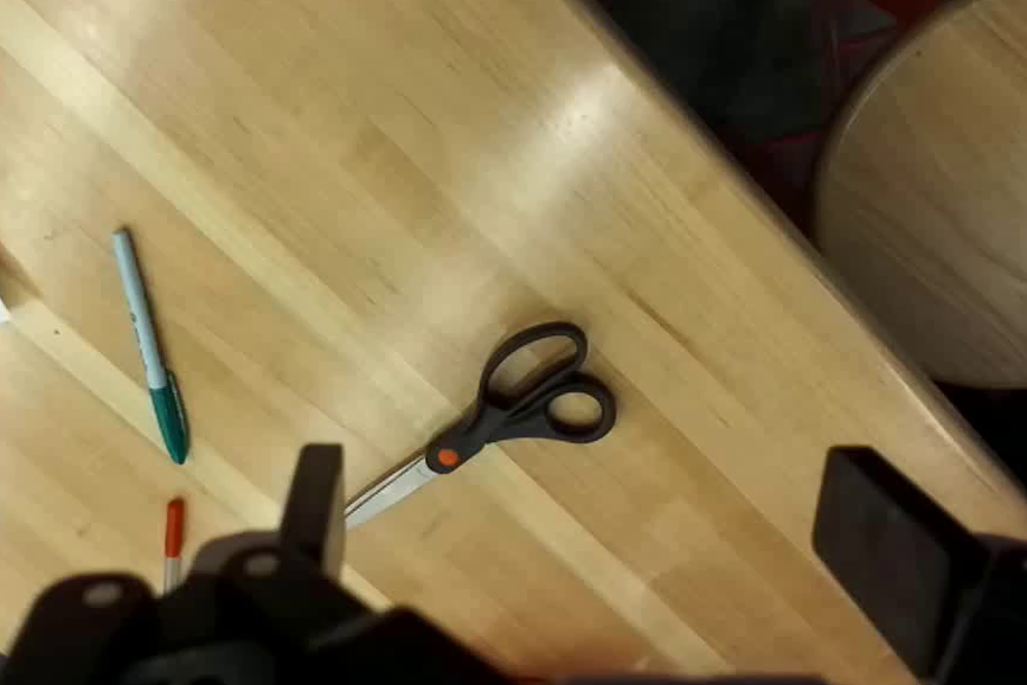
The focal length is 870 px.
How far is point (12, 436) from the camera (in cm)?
53.2
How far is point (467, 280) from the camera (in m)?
0.42
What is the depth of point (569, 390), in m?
0.43
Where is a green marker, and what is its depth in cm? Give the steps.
Location: (162, 382)
Edges: (117, 231), (184, 461)
Size in pixels = sqrt((184 - 117)^2 + (461 - 231)^2) = 240 px
Actual size ≈ 13.5 cm
Distance = focal length * actual size / size in pixels = 870 * 13.5 / 240 = 48.9 cm
